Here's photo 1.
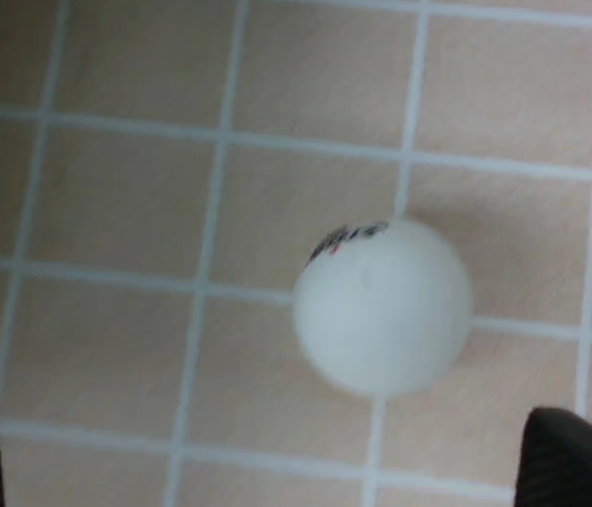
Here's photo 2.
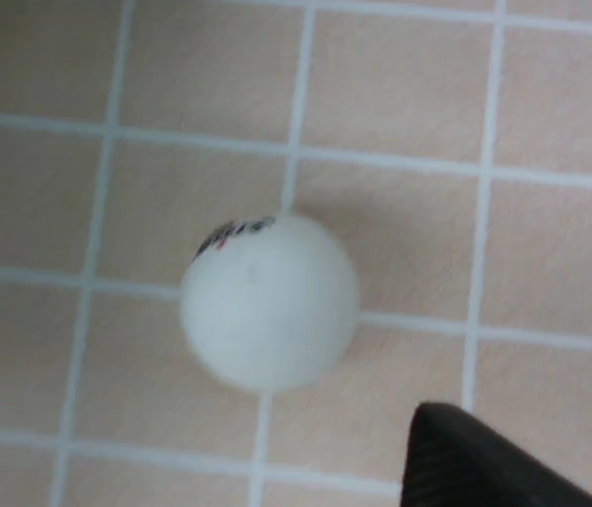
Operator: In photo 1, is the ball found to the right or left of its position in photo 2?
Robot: right
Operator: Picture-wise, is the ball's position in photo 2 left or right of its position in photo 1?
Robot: left
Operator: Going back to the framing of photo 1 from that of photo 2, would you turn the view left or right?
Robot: left
